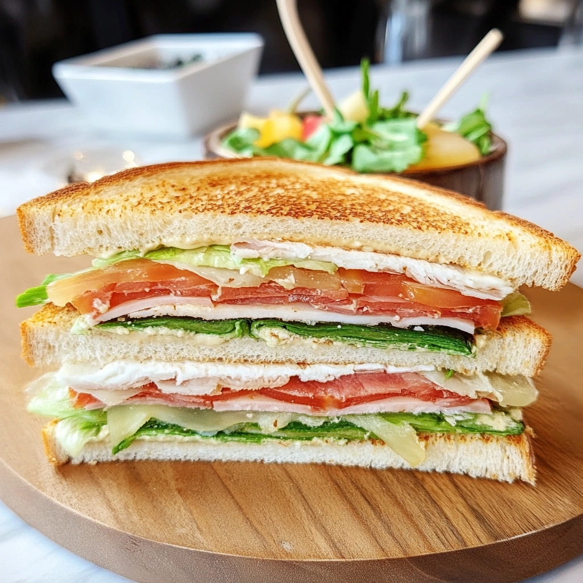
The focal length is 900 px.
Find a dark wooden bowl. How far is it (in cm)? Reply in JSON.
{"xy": [448, 177], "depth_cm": 31.2}
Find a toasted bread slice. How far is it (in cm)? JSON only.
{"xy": [291, 215], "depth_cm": 24.0}
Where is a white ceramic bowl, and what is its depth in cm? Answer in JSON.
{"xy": [163, 87], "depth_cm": 43.6}
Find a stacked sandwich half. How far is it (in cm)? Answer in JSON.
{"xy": [287, 321], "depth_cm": 25.1}
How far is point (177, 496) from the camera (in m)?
0.238
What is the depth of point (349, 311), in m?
0.247
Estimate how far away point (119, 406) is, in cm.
25.8
